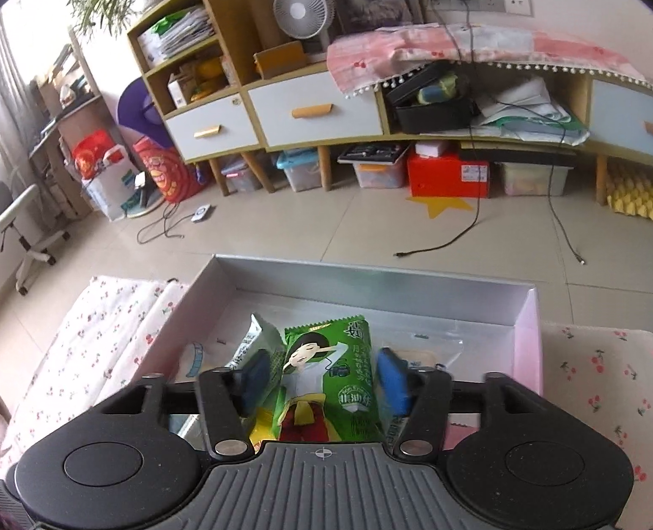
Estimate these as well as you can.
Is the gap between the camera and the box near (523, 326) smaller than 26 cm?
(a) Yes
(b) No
(a) Yes
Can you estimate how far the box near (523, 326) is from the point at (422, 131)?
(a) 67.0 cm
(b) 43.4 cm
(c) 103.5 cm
(a) 67.0 cm
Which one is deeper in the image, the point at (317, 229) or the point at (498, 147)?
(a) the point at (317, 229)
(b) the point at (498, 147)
(a) the point at (317, 229)
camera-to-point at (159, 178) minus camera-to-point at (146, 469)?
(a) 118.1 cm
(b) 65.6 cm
(a) 118.1 cm
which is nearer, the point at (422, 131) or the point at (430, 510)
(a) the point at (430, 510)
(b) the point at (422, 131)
(a) the point at (430, 510)
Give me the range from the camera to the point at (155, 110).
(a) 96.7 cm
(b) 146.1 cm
(a) 96.7 cm
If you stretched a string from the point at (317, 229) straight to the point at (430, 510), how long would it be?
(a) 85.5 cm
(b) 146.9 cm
(a) 85.5 cm
